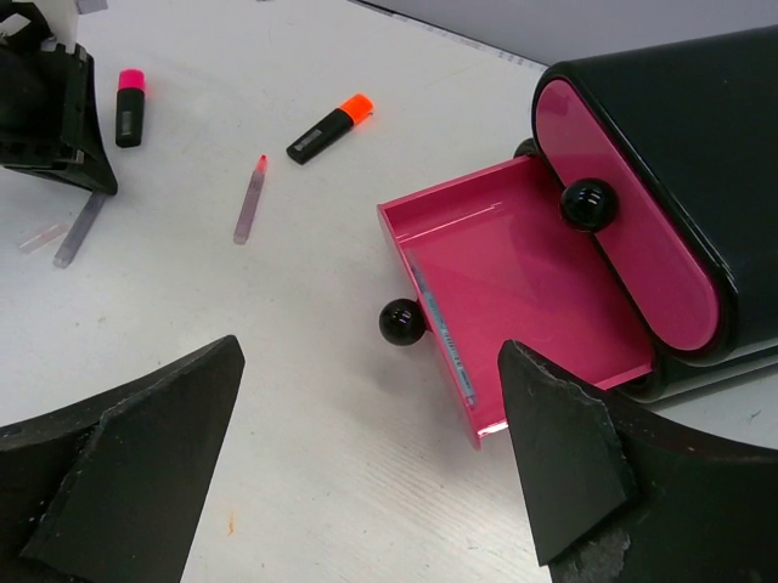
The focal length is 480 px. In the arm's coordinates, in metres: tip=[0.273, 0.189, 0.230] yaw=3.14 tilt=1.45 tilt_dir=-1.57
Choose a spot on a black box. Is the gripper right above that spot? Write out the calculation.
Black box: pixel (682, 111)
Where the gripper would land: (378, 485)
Error right in the image ≈ 0.163 m
Error up in the image ≈ 0.156 m
Image right, in the arm's axes = (cos(yaw), sin(yaw)) = (cos(3.14), sin(3.14)) = (-1.000, 0.002)
Image up, in the arm's axes = (-sin(yaw), cos(yaw)) = (-0.002, -1.000)
Move = error right · image right + error up · image up = 0.163 · (-1.000, 0.002) + 0.156 · (-0.002, -1.000) = (-0.163, -0.156) m
Goal = tip + move = (0.273, 0.189) + (-0.163, -0.156) = (0.110, 0.033) m
Distance to move = √((-0.163)² + (-0.156)²) = 0.226 m
Lined up (within 0.02 m)? 0.226 ≥ 0.02, so no
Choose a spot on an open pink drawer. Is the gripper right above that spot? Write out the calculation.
Open pink drawer: pixel (534, 279)
Where the gripper would land: (378, 485)
Error right in the image ≈ 0.106 m
Error up in the image ≈ 0.121 m
Image right, in the arm's axes = (cos(yaw), sin(yaw)) = (cos(3.14), sin(3.14)) = (-1.000, 0.002)
Image up, in the arm's axes = (-sin(yaw), cos(yaw)) = (-0.002, -1.000)
Move = error right · image right + error up · image up = 0.106 · (-1.000, 0.002) + 0.121 · (-0.002, -1.000) = (-0.106, -0.121) m
Goal = tip + move = (0.273, 0.189) + (-0.106, -0.121) = (0.167, 0.068) m
Distance to move = √((-0.106)² + (-0.121)²) = 0.161 m
Lined up (within 0.02 m)? 0.161 ≥ 0.02, so no
